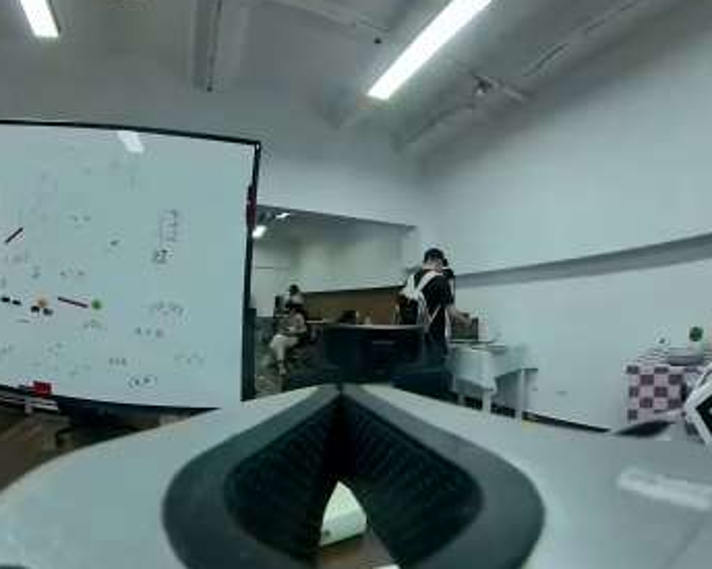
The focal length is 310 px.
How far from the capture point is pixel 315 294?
6.773m

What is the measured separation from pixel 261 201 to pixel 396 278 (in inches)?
90.05

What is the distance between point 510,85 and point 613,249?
1689 mm

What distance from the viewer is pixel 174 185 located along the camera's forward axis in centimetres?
85.5

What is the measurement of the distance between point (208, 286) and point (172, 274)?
0.375 feet

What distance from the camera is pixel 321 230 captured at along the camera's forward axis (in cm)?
596.6

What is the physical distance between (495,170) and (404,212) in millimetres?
1191

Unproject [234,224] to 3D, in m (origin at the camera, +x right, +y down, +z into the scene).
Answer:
(-0.384, -0.186, 0.930)

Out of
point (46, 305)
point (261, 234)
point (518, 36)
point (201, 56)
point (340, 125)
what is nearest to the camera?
point (46, 305)

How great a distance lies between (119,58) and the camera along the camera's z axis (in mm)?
2194

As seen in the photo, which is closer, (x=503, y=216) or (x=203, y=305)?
(x=203, y=305)

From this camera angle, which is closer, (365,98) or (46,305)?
(46,305)

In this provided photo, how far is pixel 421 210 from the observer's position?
12.665 feet

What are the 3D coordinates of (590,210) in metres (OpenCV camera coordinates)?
(1.894, -0.537, 2.159)

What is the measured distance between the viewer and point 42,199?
2.230 feet

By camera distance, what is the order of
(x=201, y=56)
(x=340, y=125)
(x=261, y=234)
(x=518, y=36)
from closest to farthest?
(x=518, y=36) < (x=201, y=56) < (x=340, y=125) < (x=261, y=234)

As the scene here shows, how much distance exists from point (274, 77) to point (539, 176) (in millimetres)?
2837

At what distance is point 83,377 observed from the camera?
72.9 cm

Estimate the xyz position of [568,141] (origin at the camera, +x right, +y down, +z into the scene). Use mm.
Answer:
(1853, -1162, 2248)

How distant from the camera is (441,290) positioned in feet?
7.638

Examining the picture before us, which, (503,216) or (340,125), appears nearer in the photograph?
(503,216)

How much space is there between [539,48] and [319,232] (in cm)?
466.6

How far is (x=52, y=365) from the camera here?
2.266ft
